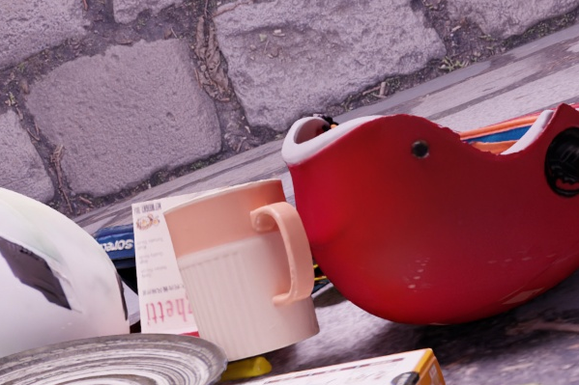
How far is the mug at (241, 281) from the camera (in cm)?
57.7
